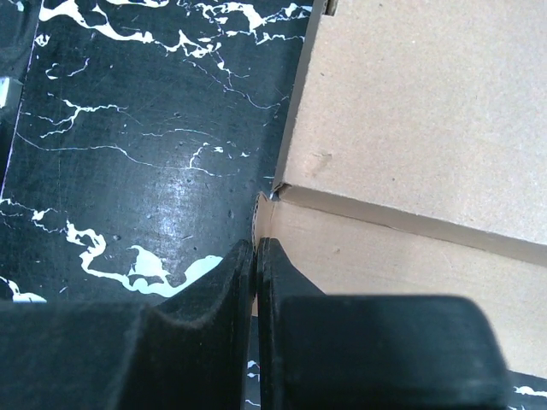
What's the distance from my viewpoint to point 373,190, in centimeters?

11.5 cm

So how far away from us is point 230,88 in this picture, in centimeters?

17.5 cm

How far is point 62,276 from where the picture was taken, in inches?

6.6 in

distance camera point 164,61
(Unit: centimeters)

17.4 cm

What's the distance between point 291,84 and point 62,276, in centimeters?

15.3 cm

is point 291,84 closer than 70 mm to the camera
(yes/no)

no

